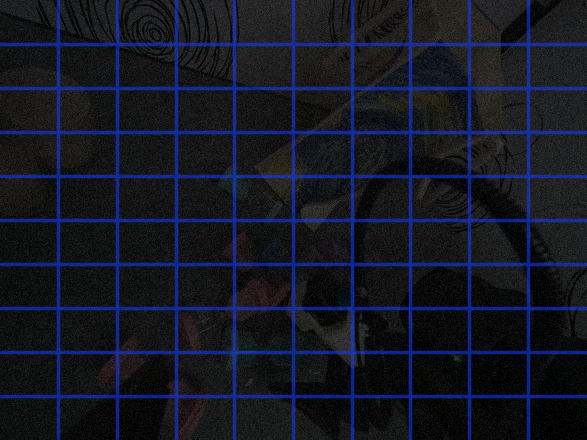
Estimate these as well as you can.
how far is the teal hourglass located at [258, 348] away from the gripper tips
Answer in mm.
The fingertips are 222mm from the teal hourglass located at [258, 348].

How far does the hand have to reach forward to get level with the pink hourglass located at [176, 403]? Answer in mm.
Roughly 77mm ahead of the tips.

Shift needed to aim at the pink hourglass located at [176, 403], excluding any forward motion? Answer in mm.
103mm left and 168mm down should do it.

